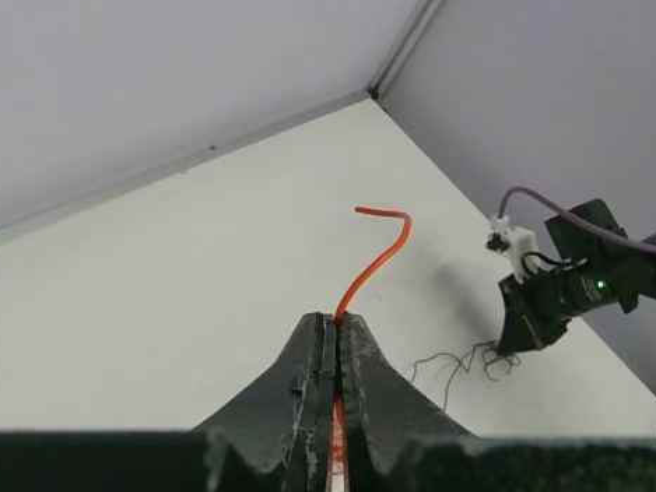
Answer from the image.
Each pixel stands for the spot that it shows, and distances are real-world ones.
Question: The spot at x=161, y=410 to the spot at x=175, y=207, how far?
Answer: 0.257 m

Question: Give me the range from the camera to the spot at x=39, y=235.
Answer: 0.666 m

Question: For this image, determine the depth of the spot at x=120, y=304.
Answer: 0.657 m

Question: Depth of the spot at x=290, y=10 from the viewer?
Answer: 0.715 m

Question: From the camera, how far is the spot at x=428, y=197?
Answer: 0.954 m

